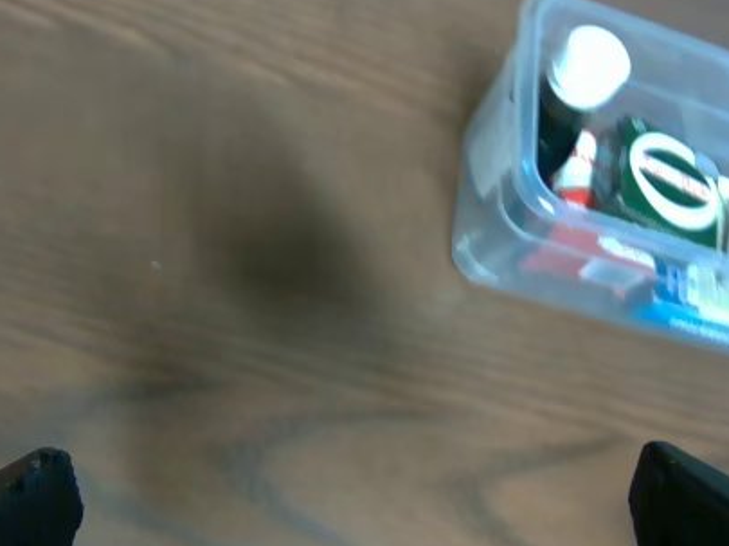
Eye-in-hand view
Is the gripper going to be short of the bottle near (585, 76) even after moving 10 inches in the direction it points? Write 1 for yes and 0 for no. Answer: 0
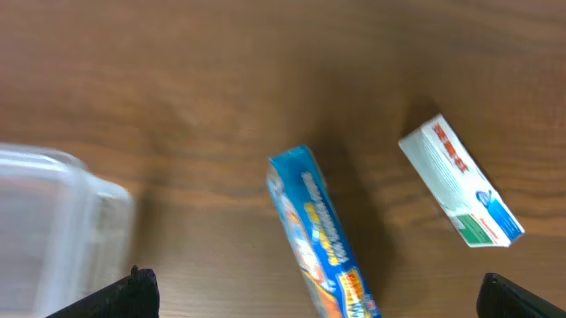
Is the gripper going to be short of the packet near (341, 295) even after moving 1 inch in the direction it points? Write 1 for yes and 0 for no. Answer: 1
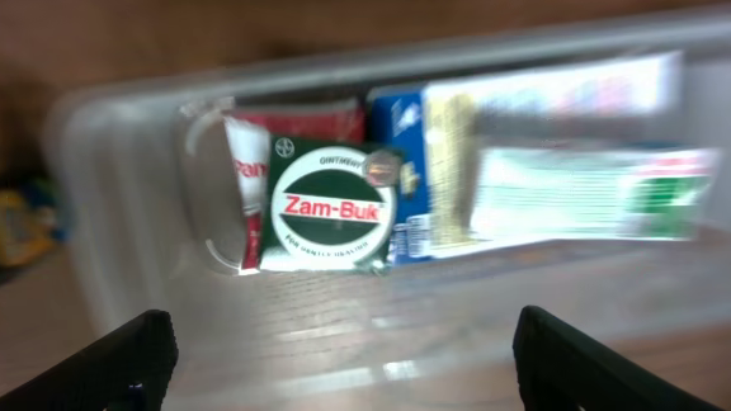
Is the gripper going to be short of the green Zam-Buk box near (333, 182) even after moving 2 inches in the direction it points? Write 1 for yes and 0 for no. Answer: 1
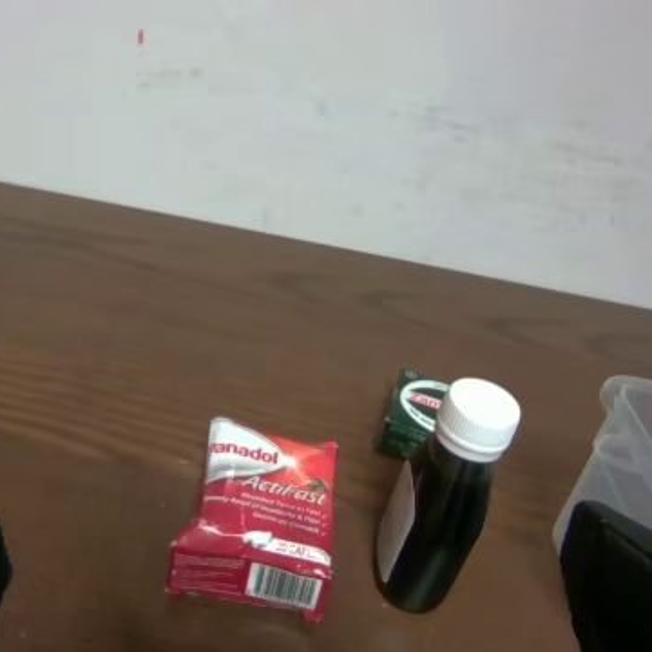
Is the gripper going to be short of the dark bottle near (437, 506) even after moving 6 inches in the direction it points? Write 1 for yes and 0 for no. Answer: 0
